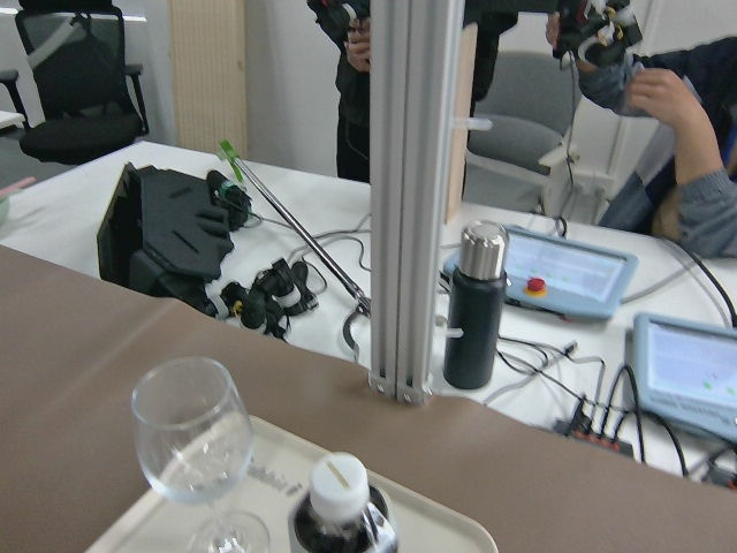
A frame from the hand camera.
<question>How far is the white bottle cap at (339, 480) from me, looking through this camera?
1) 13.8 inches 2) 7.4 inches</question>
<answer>1</answer>
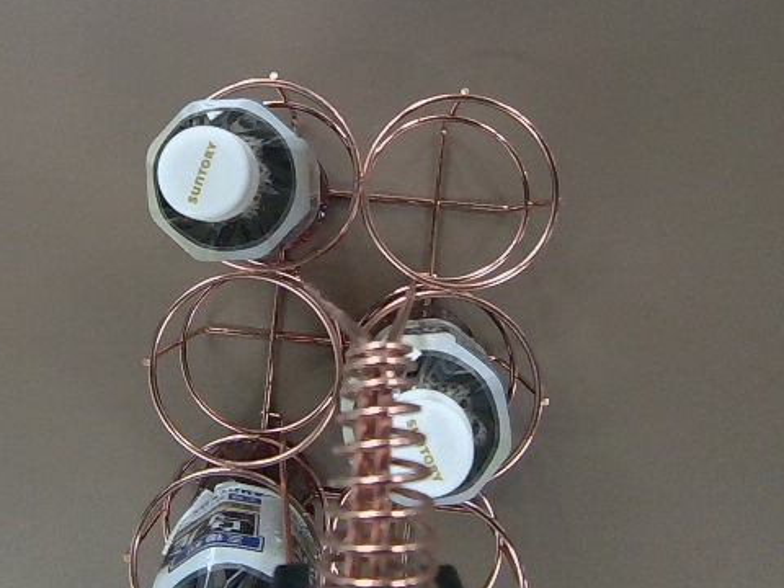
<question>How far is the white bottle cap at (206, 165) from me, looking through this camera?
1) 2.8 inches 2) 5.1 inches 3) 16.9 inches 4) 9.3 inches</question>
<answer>4</answer>
